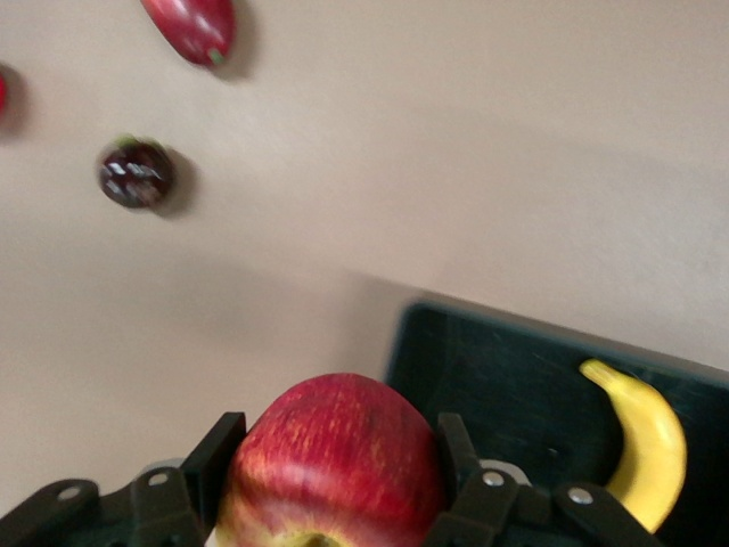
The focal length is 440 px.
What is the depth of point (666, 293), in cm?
35.6
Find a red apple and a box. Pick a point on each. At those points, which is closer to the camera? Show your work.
Red apple: at (330, 474), depth ≈ 11.7 cm
Box: at (490, 365), depth ≈ 38.4 cm
Depths: 11.7 < 38.4
Answer: red apple
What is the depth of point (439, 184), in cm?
37.2
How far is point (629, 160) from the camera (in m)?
0.348
